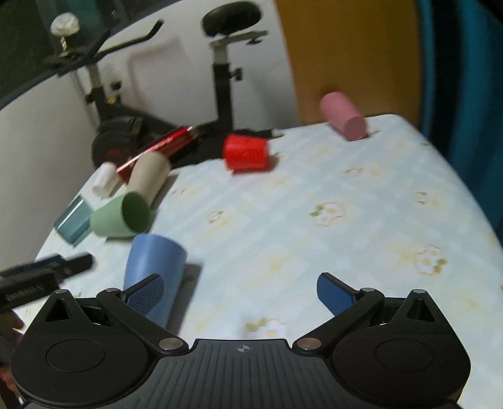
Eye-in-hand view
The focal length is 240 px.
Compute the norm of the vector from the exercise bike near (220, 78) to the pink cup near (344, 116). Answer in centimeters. 51.5 centimeters
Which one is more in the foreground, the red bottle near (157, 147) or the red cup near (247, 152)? The red cup
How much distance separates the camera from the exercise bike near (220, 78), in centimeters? 68.9 centimeters
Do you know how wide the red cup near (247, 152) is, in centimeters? 7.0 centimeters
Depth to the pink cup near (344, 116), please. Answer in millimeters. 355 millimeters
